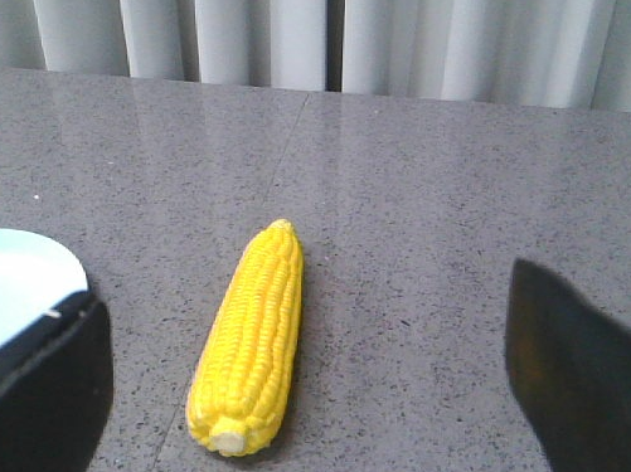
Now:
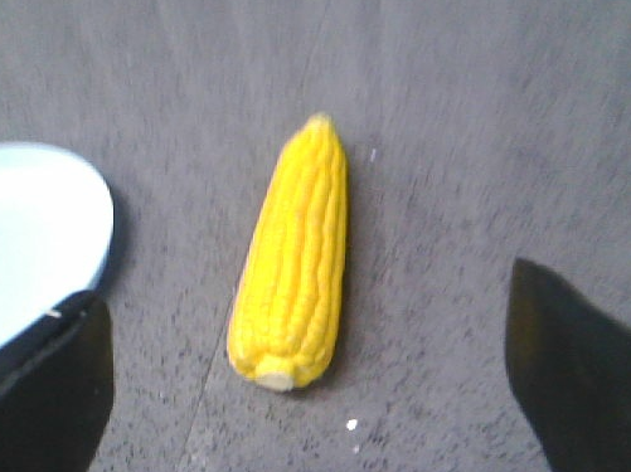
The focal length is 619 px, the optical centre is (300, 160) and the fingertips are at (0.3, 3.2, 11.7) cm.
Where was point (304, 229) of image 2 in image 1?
[263, 308]
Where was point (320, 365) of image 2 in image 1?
[269, 430]
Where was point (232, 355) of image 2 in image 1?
[190, 416]
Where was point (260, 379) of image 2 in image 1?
[213, 440]
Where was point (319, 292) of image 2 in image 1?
[273, 363]
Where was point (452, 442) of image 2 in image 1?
out of view
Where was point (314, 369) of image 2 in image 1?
[263, 433]
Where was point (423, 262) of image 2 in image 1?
[366, 353]
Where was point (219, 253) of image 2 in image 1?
[181, 337]
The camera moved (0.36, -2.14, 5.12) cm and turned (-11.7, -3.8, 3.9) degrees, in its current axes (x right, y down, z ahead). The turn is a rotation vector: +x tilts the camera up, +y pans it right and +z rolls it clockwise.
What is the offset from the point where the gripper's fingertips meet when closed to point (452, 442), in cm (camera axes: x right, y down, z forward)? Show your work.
In image 1: out of view, so can't triangulate
Depth ≈ 27.4 cm
Right of the camera = (x - centre x) · depth / focal length = (452 - 300) · 27.4 / 619 = 6.7 cm
Down from the camera = (y - centre y) · depth / focal length = (442 - 160) · 27.4 / 619 = 12.5 cm
Offset = (right, down, depth) - fingertips = (6.7, 12.5, 27.4) - (0.3, 3.2, 11.7) = (6.4, 9.3, 15.7) cm
Would the fingertips close on that exact spot? no
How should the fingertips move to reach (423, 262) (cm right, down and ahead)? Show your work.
In image 1: (366, 353)
Lens distortion: small
With the camera's turn undone = (366, 353) rotated by (11.7, 3.8, -3.9) degrees = (413, 216)
Disparity in y = 216 - 262 = -46 px
Pixels from centre = 216 - 160 = 56 px
Depth = (focal length · move down - pixels from centre · move ahead) / disparity = (619 · (-2.14) - 56 · 5.12) / (-46) = (-1324.66 - 286.72) / (-46) = -1611.38 / (-46) = 35.0 cm
Right of the camera = (x - centre x) · depth / focal length = (423 - 300) · 35.0 / 619 = 7.0 cm
Down from the camera = (y - centre y) · depth / focal length = (262 - 160) · 35.0 / 619 = 5.8 cm
Offset = (right, down, depth) - fingertips = (7.0, 5.8, 35.0) - (0.3, 3.2, 11.7) = (6.7, 2.6, 23.3) cm
Would the fingertips close on that exact spot? no
